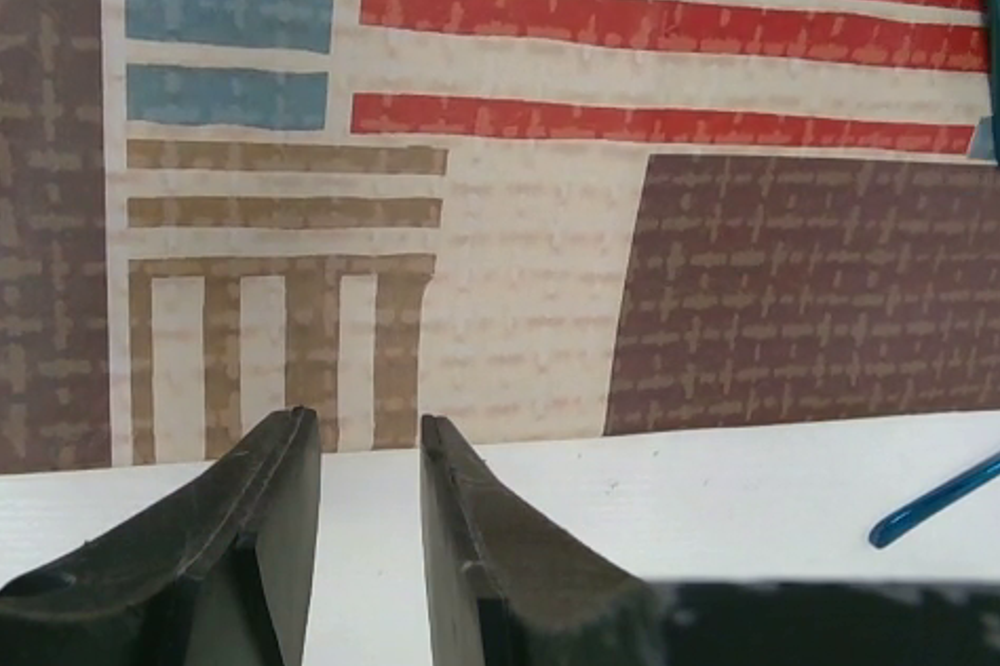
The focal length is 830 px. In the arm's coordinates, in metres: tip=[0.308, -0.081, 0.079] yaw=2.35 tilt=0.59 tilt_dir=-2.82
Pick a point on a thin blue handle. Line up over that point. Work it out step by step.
Thin blue handle: at (925, 506)
Where the gripper would land: (298, 304)
Offset right in the picture ≈ 0.237 m
Offset up in the picture ≈ -0.105 m
Picture right, in the arm's axes = (cos(yaw), sin(yaw)) = (cos(2.35), sin(2.35)) = (-0.703, 0.711)
Picture up, in the arm's axes = (-sin(yaw), cos(yaw)) = (-0.711, -0.703)
Move = offset right × picture right + offset up × picture up = 0.237 × (-0.703, 0.711) + (-0.105) × (-0.711, -0.703) = (-0.092, 0.242) m
Goal = tip + move = (0.308, -0.081) + (-0.092, 0.242) = (0.216, 0.161) m
Distance to move = √((-0.092)² + 0.242²) = 0.259 m
Lined up to begin with (within 0.02 m)? 0.259 ≥ 0.02, so no
